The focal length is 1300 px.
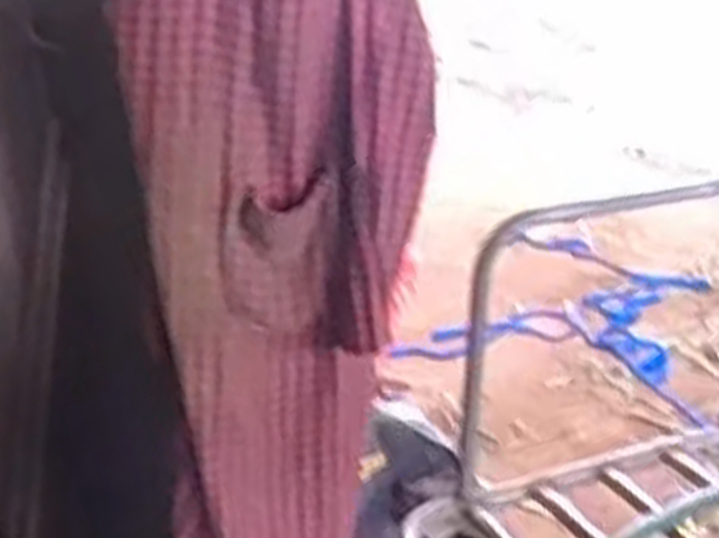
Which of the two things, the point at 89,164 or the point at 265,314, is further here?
the point at 89,164

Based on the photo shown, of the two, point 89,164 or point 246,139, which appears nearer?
point 246,139

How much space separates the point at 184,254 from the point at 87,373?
68.1 cm

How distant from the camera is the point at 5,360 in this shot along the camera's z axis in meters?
1.846

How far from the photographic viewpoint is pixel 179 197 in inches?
53.96

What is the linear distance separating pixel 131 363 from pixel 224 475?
0.569 metres

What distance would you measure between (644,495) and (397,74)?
882 mm

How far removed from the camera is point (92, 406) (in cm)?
201.0

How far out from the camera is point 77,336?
1.980 metres

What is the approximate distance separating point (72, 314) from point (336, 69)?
0.727 meters

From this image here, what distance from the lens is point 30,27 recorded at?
1776 millimetres

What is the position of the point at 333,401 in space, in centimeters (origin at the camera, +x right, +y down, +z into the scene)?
(-3.1, 15.8, 155.1)

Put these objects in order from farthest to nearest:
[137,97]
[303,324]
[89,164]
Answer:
[89,164]
[303,324]
[137,97]

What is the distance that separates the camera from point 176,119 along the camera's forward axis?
1358 mm

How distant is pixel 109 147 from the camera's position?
6.227 feet

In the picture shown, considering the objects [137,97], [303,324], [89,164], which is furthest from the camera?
[89,164]

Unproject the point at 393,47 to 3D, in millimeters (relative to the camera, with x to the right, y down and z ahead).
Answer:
(39, -255, 1492)

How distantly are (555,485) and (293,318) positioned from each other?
704 mm

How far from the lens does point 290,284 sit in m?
1.469

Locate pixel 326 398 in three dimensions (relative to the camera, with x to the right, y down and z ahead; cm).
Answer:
(-3.9, 15.4, 154.7)

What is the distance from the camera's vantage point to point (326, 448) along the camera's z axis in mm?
1564

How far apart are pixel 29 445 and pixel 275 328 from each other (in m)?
0.627
